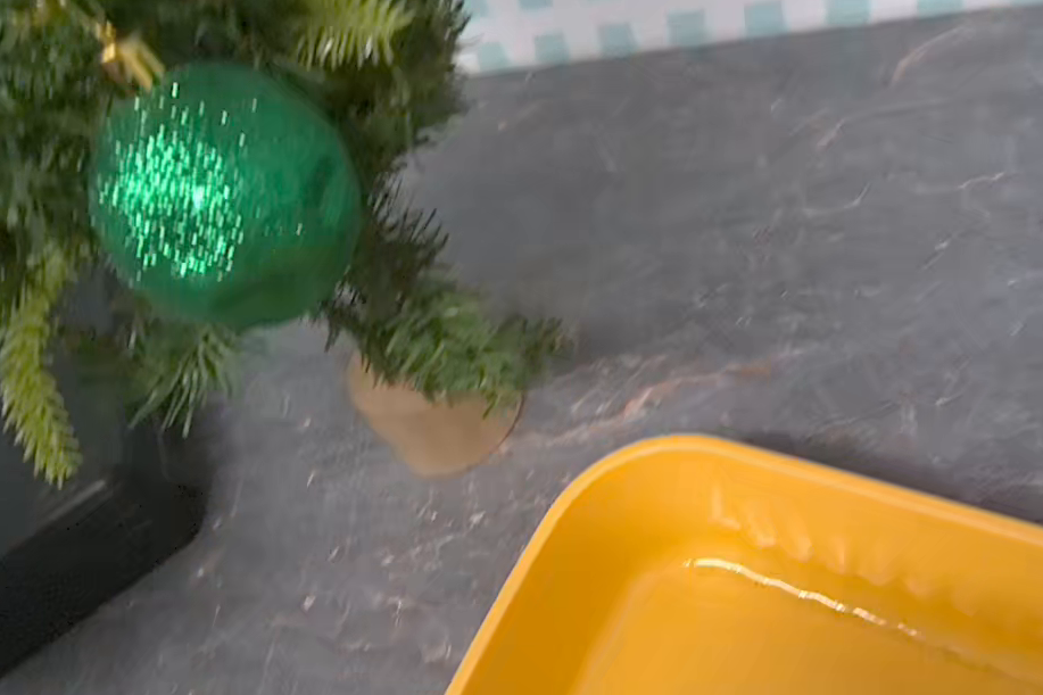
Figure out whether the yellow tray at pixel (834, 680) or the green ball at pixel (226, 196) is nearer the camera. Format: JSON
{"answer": "green ball"}
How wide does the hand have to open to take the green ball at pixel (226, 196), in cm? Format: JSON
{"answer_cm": 5.9}
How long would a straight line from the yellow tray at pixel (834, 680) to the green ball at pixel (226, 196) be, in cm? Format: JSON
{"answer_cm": 23.9}
